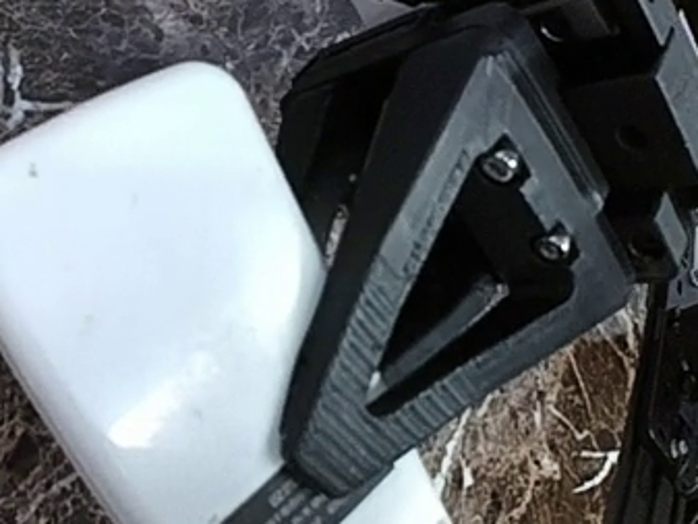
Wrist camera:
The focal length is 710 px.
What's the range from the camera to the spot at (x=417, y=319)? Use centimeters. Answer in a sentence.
Looking through the camera, the spot at (x=417, y=319) is about 13.6 centimeters away.
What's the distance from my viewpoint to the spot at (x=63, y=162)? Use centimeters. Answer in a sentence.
The spot at (x=63, y=162) is at a depth of 9.3 centimeters.
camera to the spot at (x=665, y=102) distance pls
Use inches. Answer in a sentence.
The spot at (x=665, y=102) appears at a camera distance of 4.6 inches.
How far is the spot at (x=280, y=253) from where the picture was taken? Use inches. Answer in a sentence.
The spot at (x=280, y=253) lies at roughly 4.5 inches from the camera.
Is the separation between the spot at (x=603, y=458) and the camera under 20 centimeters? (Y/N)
N.
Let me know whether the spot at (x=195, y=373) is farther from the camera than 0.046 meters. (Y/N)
Y.
